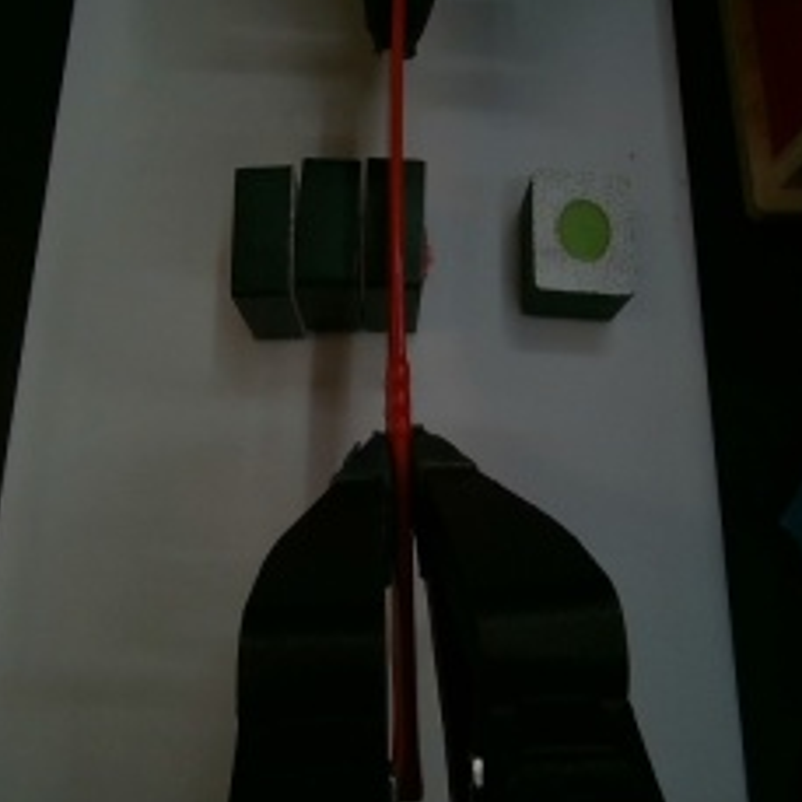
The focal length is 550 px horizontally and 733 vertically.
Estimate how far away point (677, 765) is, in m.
0.191
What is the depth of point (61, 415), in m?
0.217
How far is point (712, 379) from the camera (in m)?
0.217
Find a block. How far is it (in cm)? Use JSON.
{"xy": [579, 260], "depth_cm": 20.6}
